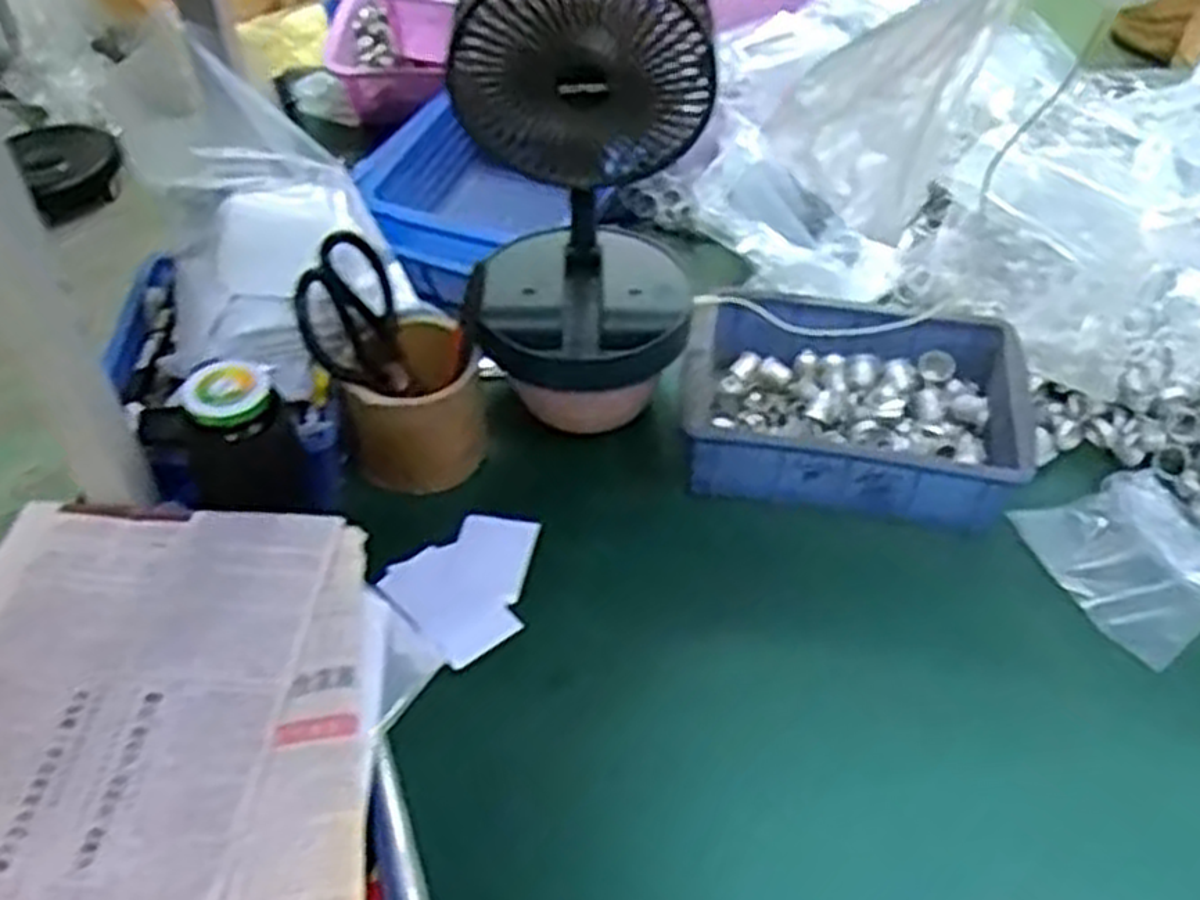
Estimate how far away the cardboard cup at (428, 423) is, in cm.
78.7
